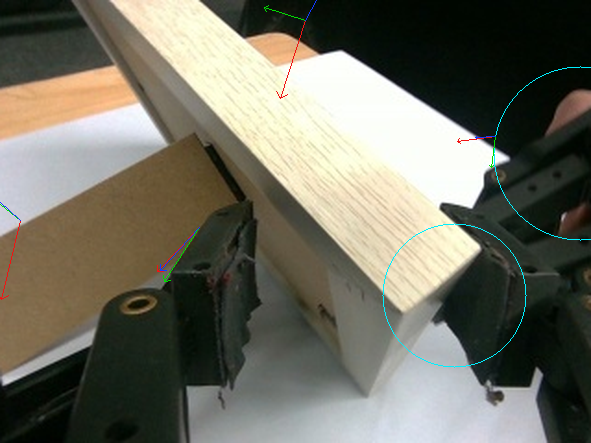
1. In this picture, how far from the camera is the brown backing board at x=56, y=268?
approximately 17.7 cm
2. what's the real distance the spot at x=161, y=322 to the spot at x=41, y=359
approximately 20.0 cm
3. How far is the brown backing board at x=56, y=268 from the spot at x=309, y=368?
approximately 14.7 cm
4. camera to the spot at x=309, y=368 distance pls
approximately 24.3 cm
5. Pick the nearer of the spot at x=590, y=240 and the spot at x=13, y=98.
the spot at x=590, y=240
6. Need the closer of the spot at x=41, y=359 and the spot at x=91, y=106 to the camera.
the spot at x=41, y=359
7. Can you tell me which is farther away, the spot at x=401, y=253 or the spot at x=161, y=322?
the spot at x=401, y=253
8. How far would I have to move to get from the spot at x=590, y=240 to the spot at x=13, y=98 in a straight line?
approximately 45.7 cm
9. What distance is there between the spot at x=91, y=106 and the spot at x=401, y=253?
approximately 39.6 cm
